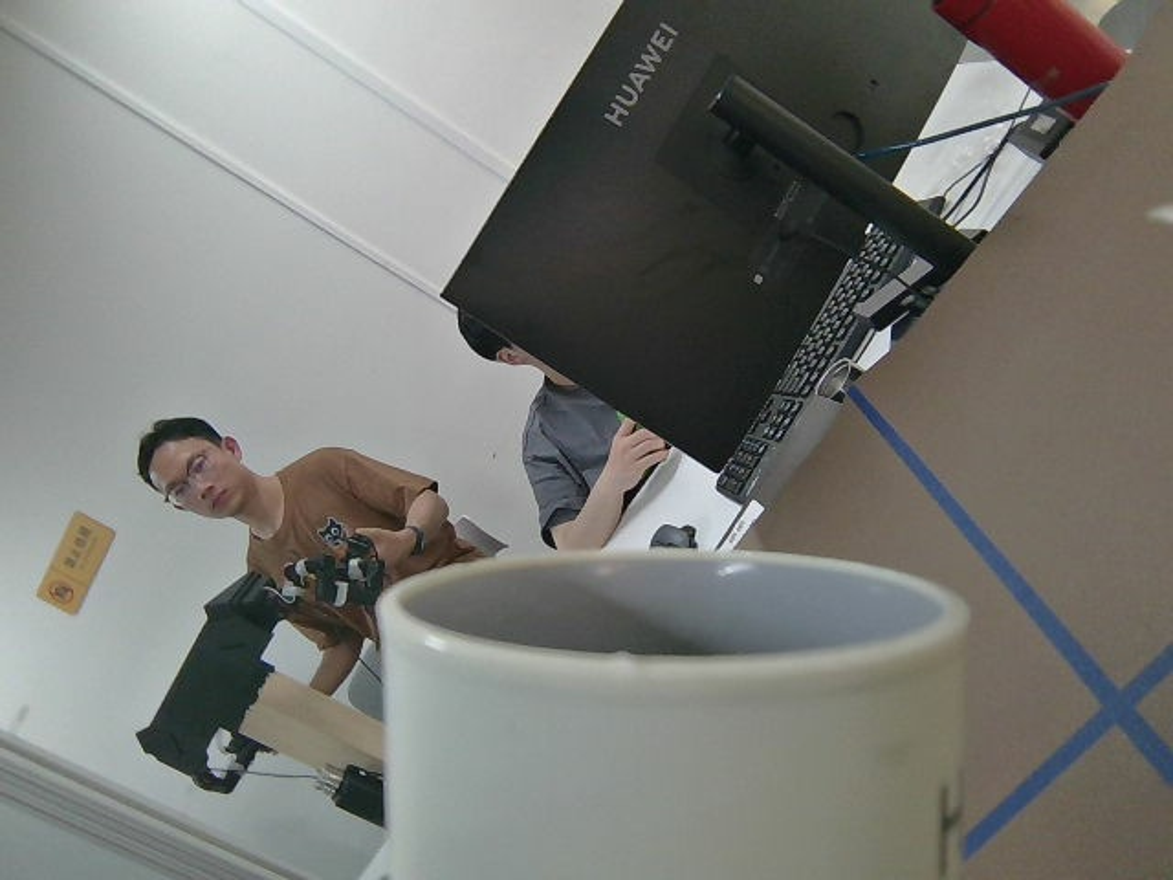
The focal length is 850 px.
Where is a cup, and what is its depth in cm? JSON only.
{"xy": [649, 714], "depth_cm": 8.9}
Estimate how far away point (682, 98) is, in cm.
77.8
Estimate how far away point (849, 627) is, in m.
0.149
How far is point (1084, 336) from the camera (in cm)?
50.5
